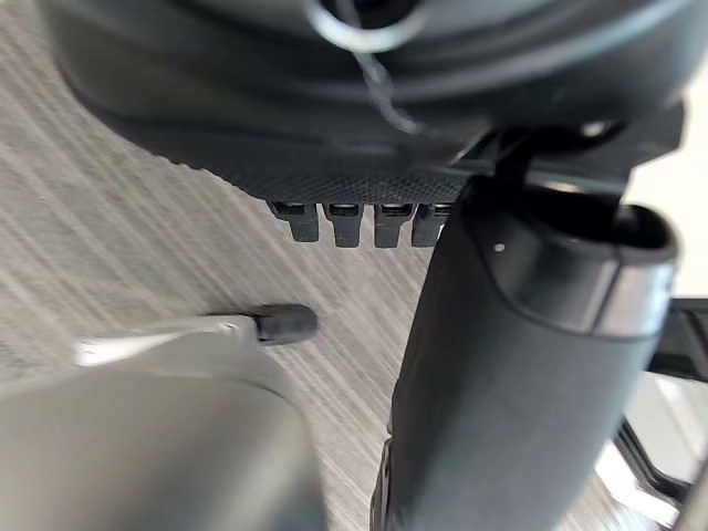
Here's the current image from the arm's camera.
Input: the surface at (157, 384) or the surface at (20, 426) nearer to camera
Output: The surface at (20, 426)
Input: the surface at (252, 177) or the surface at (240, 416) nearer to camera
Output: The surface at (252, 177)
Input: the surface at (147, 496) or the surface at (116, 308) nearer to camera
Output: The surface at (147, 496)
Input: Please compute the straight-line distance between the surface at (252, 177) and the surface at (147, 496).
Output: 12.3 centimetres
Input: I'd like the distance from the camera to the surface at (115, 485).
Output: 12.1 centimetres
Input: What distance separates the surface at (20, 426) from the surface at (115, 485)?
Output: 3.9 centimetres
